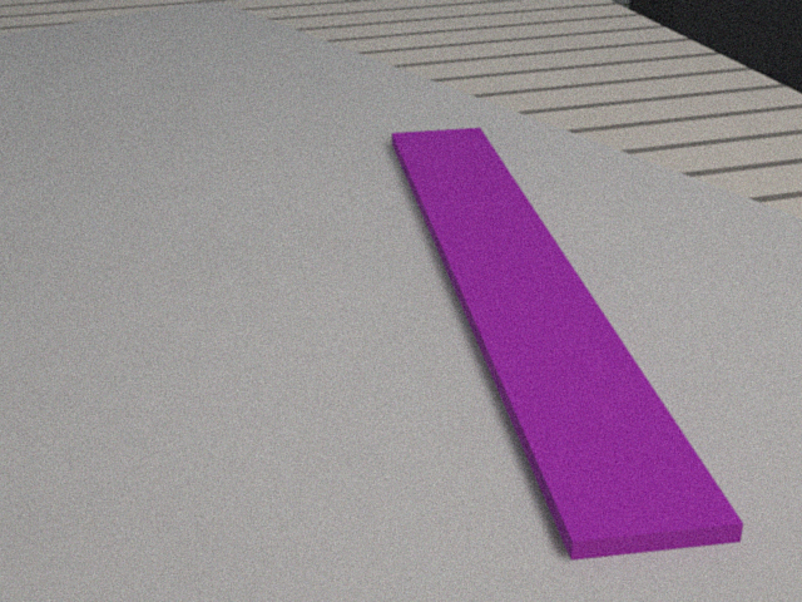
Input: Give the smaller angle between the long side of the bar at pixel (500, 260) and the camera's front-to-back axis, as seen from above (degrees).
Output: 8°.
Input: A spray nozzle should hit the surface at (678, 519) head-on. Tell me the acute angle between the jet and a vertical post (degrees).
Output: 0°.
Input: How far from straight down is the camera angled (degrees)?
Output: 62°.
